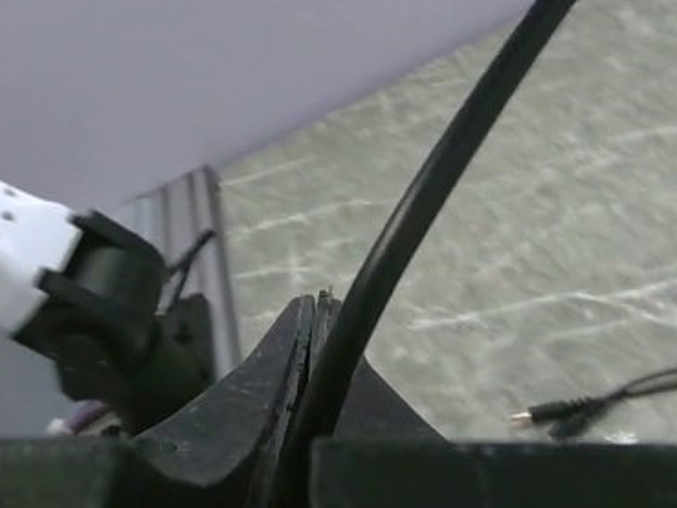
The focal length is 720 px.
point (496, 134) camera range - 58 cm
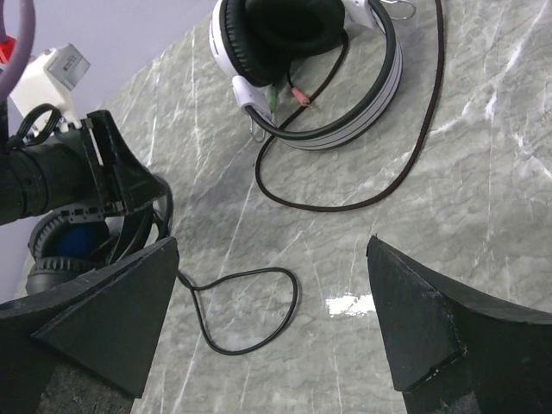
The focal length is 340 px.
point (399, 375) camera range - 11 cm
